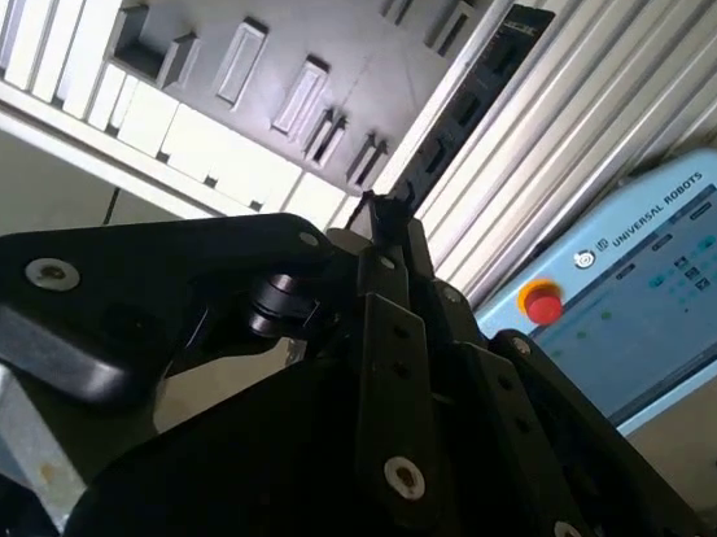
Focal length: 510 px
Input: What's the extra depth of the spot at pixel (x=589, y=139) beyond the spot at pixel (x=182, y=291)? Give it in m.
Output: 0.310
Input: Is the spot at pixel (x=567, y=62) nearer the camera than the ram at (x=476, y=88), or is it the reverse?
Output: ram at (x=476, y=88)
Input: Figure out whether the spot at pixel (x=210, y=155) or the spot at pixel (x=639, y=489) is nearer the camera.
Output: spot at pixel (x=639, y=489)
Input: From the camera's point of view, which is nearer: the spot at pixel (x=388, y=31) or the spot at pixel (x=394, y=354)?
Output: spot at pixel (x=394, y=354)
